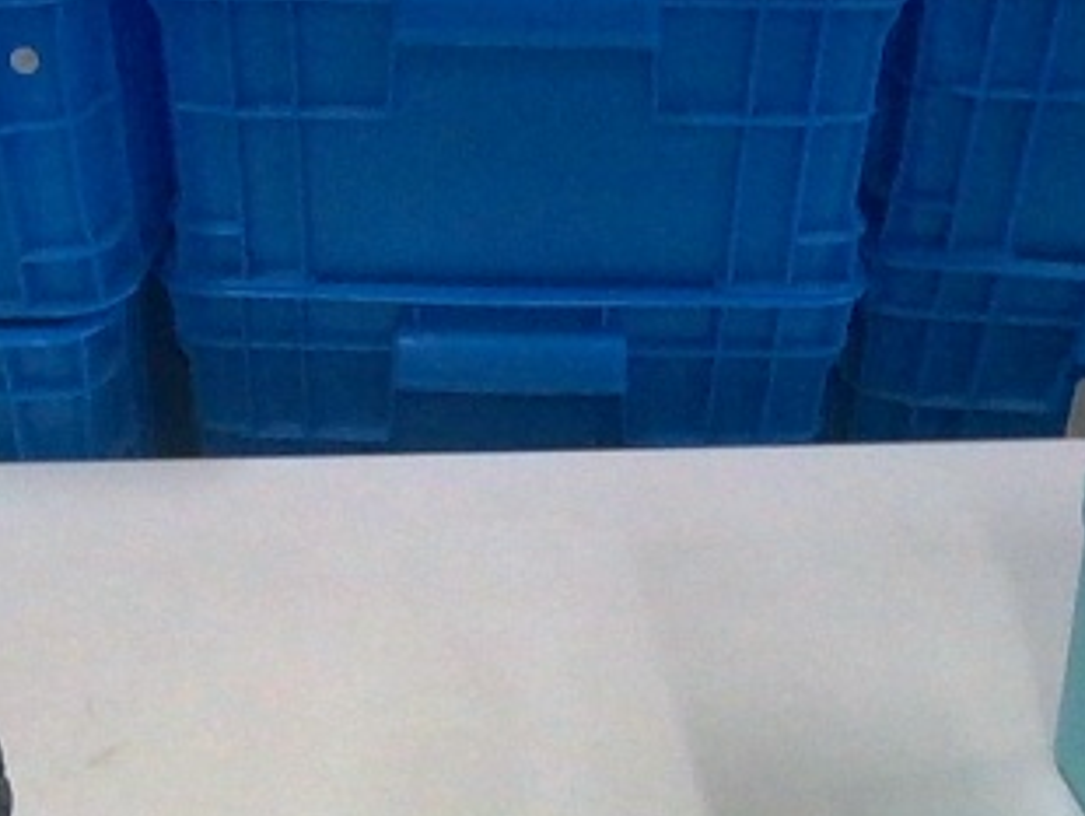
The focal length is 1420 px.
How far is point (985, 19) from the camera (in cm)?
60.5
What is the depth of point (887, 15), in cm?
56.9
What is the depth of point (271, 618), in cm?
50.7
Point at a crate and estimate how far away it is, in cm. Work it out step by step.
Position in the image: (568, 92)
Opposite edges: (166, 36), (883, 36)
Size in the image = 883 - 166 = 717 px
Real size ≈ 29.0 cm
Depth = focal length · real size / size in the image = 1420 · 29.0 / 717 = 57.4 cm
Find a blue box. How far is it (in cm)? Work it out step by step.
Position in the image: (337, 365)
Opposite edges: (193, 365), (830, 372)
Size in the image = √((830 - 193)² + (372 - 365)²) = 637 px
Real size ≈ 29.1 cm
Depth = focal length · real size / size in the image = 1420 · 29.1 / 637 = 64.9 cm
